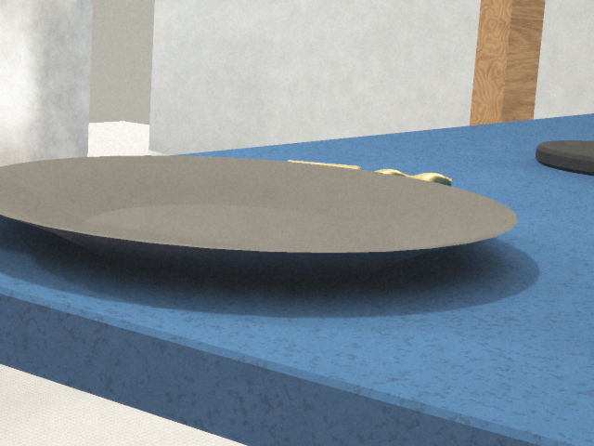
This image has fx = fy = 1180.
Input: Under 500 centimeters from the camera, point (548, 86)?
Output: Yes
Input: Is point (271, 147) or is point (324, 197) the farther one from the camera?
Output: Point (271, 147)
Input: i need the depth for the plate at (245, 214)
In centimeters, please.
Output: 60.1 centimeters
